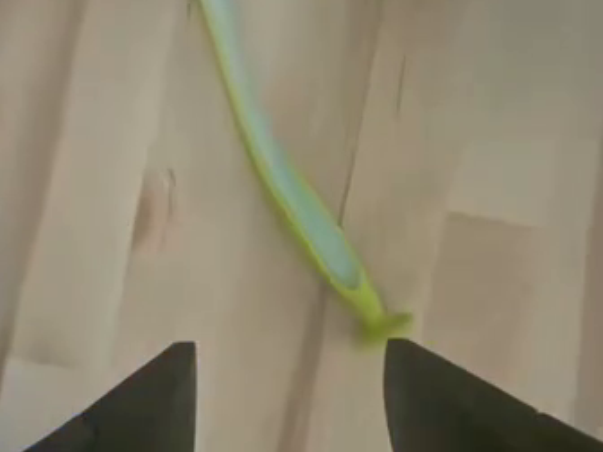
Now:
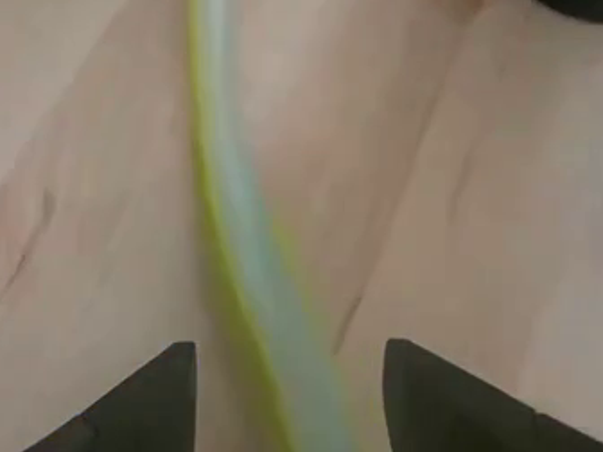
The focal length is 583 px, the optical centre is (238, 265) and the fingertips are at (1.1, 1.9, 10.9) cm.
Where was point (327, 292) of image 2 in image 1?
[329, 186]
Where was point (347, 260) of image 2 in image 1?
[337, 163]
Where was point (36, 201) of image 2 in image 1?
[165, 174]
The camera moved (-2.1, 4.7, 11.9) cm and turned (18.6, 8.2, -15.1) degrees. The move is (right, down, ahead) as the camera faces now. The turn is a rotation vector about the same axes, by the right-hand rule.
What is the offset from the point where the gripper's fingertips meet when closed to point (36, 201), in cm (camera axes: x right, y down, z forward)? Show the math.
Match in image 1: (165, 174)
Lens distortion: small
Corrected for the turn = (165, 174) rotated by (-18.6, -8.2, 15.1) degrees = (81, 335)
Shift in y = 335 - 201 = 134 px
Pixels from centre = 335 - 265 = 70 px
Depth = (focal length * move down - pixels from centre * move ahead) / shift = (583 * 4.7 - 70 * 11.9) / 134 = (2740.1 - 833) / 134 = 1907.1 / 134 = 14.2 cm
Right of the camera = (x - centre x) * depth / focal length = (36 - 238) * 14.2 / 583 = -4.9 cm
Down from the camera = (y - centre y) * depth / focal length = (201 - 265) * 14.2 / 583 = -1.6 cm
From the fingertips = (right, down, depth) - fingertips = (-4.9, -1.6, 14.2) - (1.1, 1.9, 10.9) = (-6.0, -3.5, 3.3) cm
Would closing now pinch that exact spot? no
